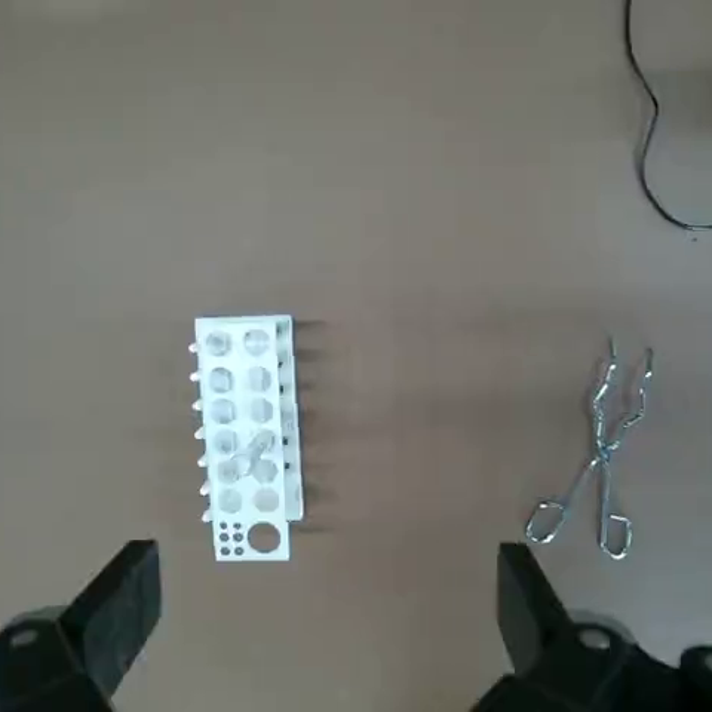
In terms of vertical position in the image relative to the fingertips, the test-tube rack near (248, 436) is further up.
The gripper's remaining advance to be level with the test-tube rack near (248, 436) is 36 centimetres.
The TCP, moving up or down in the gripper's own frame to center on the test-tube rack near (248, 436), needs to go 6 centimetres down.
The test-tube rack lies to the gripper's left.
